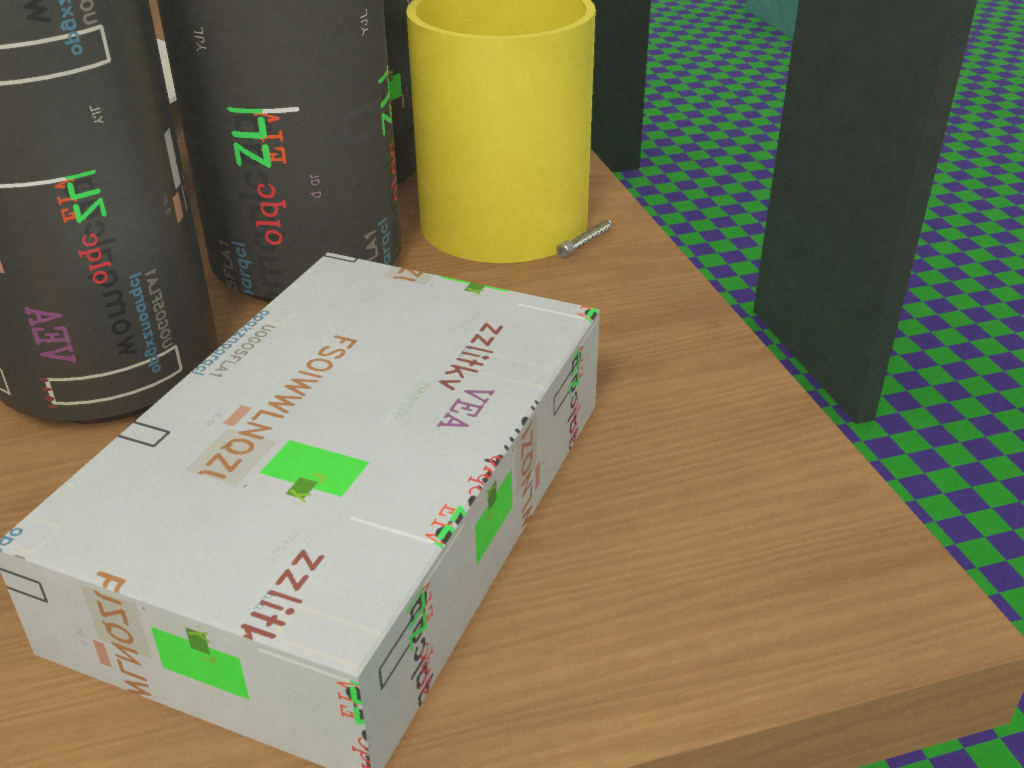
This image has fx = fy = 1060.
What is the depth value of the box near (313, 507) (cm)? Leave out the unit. 23.5
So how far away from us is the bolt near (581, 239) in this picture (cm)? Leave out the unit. 40.1
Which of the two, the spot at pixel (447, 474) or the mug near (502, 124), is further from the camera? mug near (502, 124)
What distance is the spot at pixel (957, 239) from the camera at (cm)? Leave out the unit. 235.2
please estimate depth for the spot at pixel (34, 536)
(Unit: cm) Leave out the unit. 22.8
